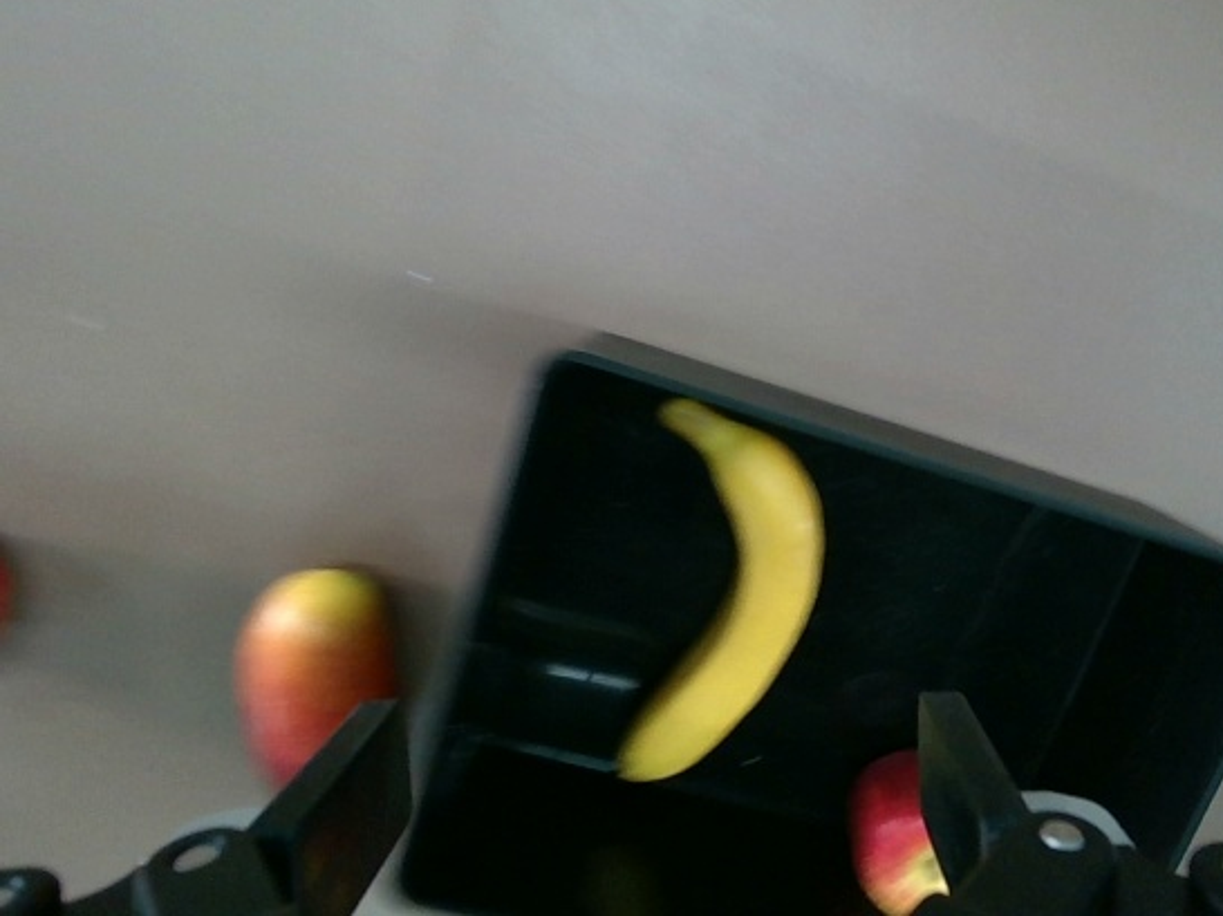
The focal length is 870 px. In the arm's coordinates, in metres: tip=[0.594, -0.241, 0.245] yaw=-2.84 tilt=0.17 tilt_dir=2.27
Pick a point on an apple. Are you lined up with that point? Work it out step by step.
Apple: at (890, 843)
Spot straight below the gripper: (664, 387)
Offset right in the image: about 0.100 m
Offset up in the image: about -0.213 m
Image right, in the arm's axes = (cos(yaw), sin(yaw)) = (cos(-2.84), sin(-2.84)) = (-0.955, -0.297)
Image up, in the arm's axes = (-sin(yaw), cos(yaw)) = (0.297, -0.955)
Move = offset right * image right + offset up * image up = 0.100 * (-0.955, -0.297) + (-0.213) * (0.297, -0.955) = (-0.159, 0.174) m
Target = tip + move = (0.594, -0.241) + (-0.159, 0.174) = (0.435, -0.067) m
Distance to move = sqrt((-0.159)^2 + 0.174^2) = 0.236 m
Lined up (within 0.02 m)? 0.236 >= 0.02, so no
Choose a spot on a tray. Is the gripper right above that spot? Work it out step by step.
Tray: at (1165, 657)
Spot straight below the gripper: (664, 387)
Offset right in the image: about 0.232 m
Offset up in the image: about -0.127 m
Image right, in the arm's axes = (cos(yaw), sin(yaw)) = (cos(-2.84), sin(-2.84)) = (-0.955, -0.297)
Image up, in the arm's axes = (-sin(yaw), cos(yaw)) = (0.297, -0.955)
Move = offset right * image right + offset up * image up = 0.232 * (-0.955, -0.297) + (-0.127) * (0.297, -0.955) = (-0.259, 0.052) m
Target = tip + move = (0.594, -0.241) + (-0.259, 0.052) = (0.335, -0.189) m
Distance to move = sqrt((-0.259)^2 + 0.052^2) = 0.264 m
Lined up (within 0.02 m)? 0.264 >= 0.02, so no
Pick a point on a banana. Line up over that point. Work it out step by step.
Banana: at (751, 583)
Spot straight below the gripper: (664, 387)
Offset right in the image: about 0.036 m
Offset up in the image: about -0.085 m
Image right, in the arm's axes = (cos(yaw), sin(yaw)) = (cos(-2.84), sin(-2.84)) = (-0.955, -0.297)
Image up, in the arm's axes = (-sin(yaw), cos(yaw)) = (0.297, -0.955)
Move = offset right * image right + offset up * image up = 0.036 * (-0.955, -0.297) + (-0.085) * (0.297, -0.955) = (-0.060, 0.070) m
Target = tip + move = (0.594, -0.241) + (-0.060, 0.070) = (0.534, -0.171) m
Distance to move = sqrt((-0.060)^2 + 0.070^2) = 0.092 m
Lined up to begin with (within 0.02 m)? 0.092 >= 0.02, so no
